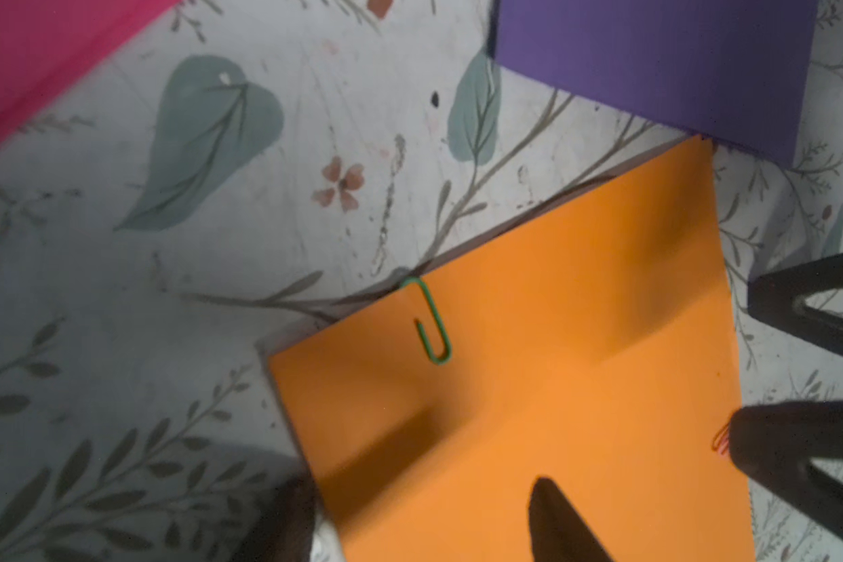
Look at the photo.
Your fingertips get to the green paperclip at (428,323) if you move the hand 3 millimeters right, 23 millimeters up and 26 millimeters forward.
